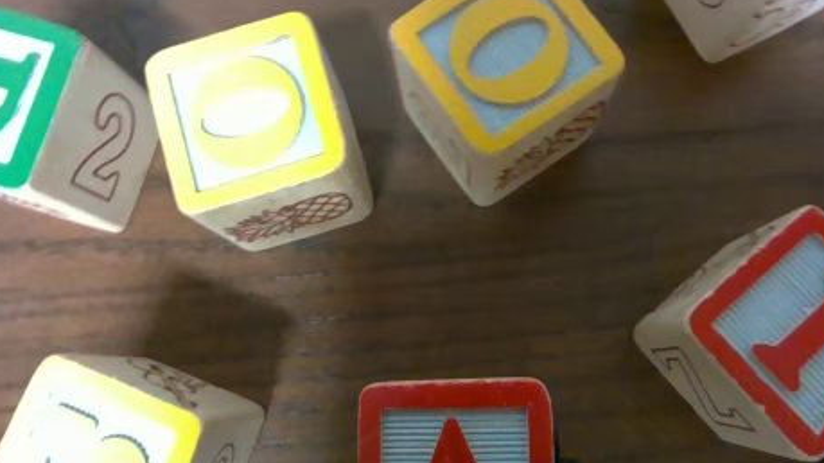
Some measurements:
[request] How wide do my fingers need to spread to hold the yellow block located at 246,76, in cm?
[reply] 3.0
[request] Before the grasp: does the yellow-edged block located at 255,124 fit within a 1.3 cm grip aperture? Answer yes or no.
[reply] no
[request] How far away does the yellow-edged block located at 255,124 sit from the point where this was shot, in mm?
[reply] 96
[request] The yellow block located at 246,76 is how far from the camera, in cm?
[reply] 9.7
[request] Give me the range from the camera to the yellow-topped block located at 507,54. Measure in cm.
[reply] 9.6
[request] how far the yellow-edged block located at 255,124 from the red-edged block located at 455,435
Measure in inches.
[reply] 2.4
